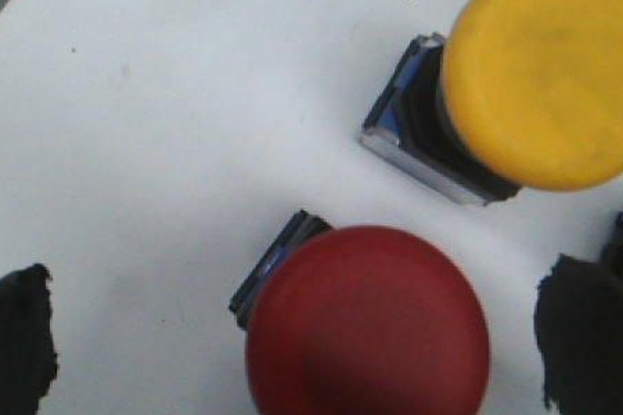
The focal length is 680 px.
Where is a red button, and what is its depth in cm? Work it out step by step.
Pixel: (367, 350)
Endpoints: (245, 354), (489, 354)
Apparent span = 489 - 245 = 244 px
Actual span ≈ 3.8 cm
Depth = focal length * actual span / apparent span = 680 * 3.8 / 244 = 10.6 cm
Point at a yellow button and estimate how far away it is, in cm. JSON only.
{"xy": [560, 75], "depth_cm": 11.1}
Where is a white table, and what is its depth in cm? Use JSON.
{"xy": [175, 62], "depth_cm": 18.1}
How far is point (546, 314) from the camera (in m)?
0.103
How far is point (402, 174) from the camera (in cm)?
18.3
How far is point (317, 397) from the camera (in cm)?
10.3
